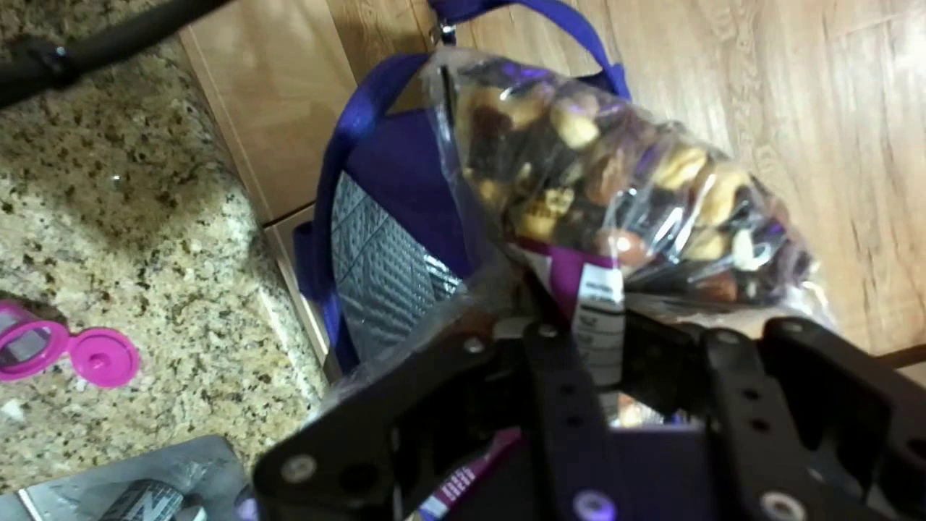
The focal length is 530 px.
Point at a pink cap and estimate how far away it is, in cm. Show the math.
Position in the image: (101, 349)
Opposite edges: (74, 337), (133, 376)
Apparent size = sqrt((133 - 74)^2 + (376 - 337)^2) = 71 px
Real size: about 5.6 cm
Distance from the camera = focal length * real size / apparent size = 530 * 5.6 / 71 = 41.8 cm
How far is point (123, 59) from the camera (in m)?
0.38
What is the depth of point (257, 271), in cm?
42.4
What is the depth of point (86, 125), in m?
0.40
